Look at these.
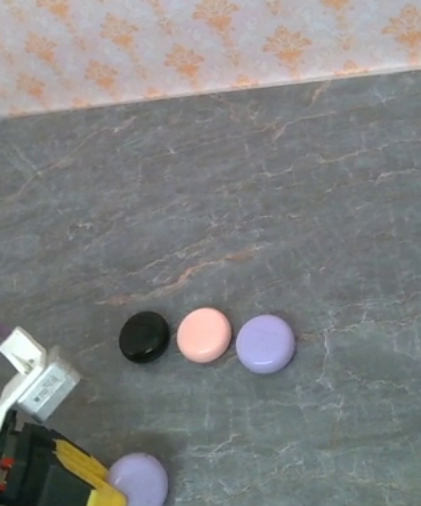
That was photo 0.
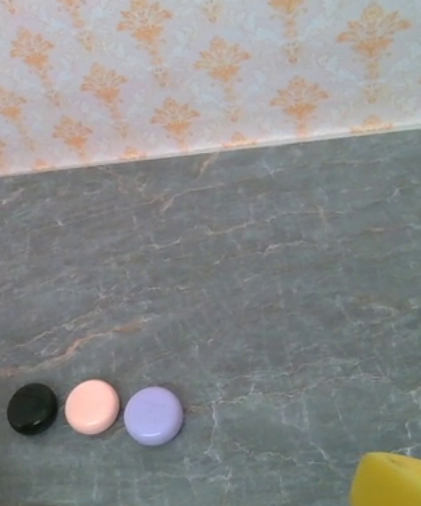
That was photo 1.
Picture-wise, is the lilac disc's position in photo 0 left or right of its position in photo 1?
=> right
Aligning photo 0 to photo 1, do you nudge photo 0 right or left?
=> left
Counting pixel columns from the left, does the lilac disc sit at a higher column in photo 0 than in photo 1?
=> yes
